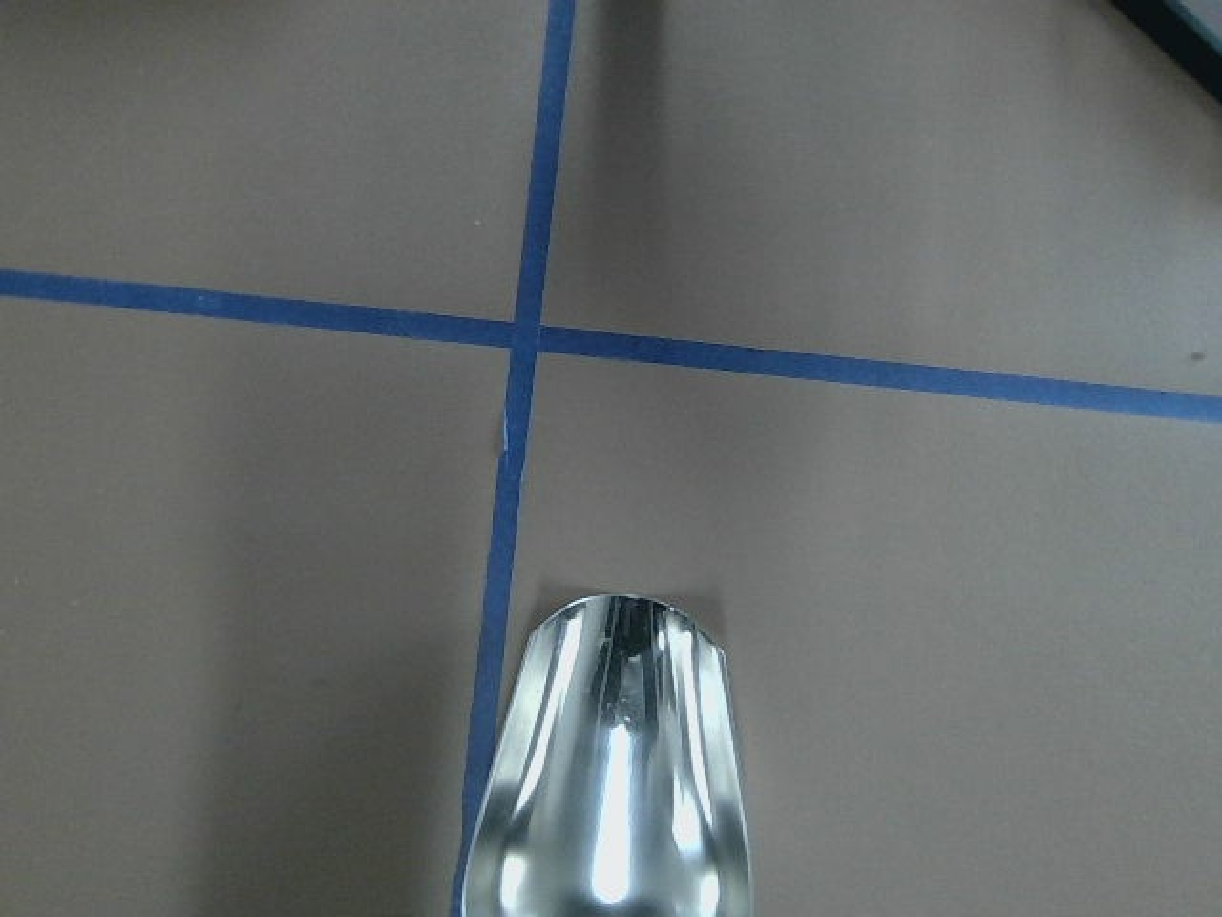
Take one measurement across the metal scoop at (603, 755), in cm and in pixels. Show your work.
Real size ~ 8.9 cm
Opposite edges: (495, 755), (737, 755)
Apparent size = 737 - 495 = 242 px
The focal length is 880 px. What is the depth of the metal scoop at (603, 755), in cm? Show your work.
Depth = focal length * real size / apparent size = 880 * 8.9 / 242 = 32.4 cm
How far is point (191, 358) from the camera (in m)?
0.335
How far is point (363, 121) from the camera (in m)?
0.338
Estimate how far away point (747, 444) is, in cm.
34.1
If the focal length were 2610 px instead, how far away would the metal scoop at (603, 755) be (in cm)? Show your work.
Depth = focal length * real size / apparent size = 2610 * 8.9 / 242 = 96.0 cm
